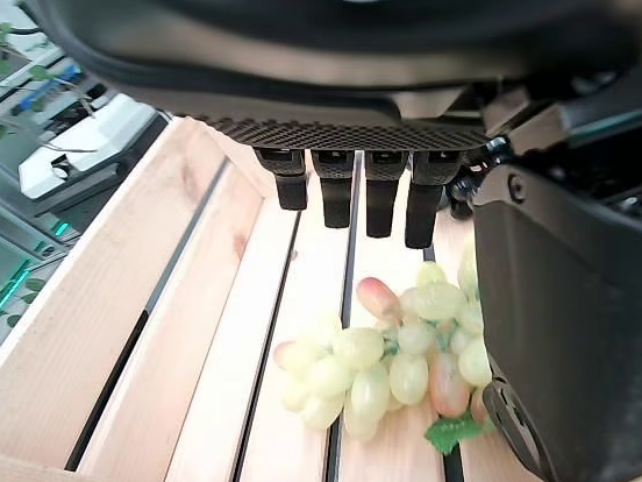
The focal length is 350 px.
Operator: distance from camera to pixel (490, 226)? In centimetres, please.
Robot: About 7.5 cm.
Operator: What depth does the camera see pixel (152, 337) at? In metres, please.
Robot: About 0.269 m.
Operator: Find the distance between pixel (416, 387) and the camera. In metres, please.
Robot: About 0.178 m.
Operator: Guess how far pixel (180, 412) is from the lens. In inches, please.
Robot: About 10.6 in.
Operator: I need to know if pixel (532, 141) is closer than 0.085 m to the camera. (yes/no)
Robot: Yes.
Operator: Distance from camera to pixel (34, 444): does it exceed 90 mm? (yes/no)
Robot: Yes.
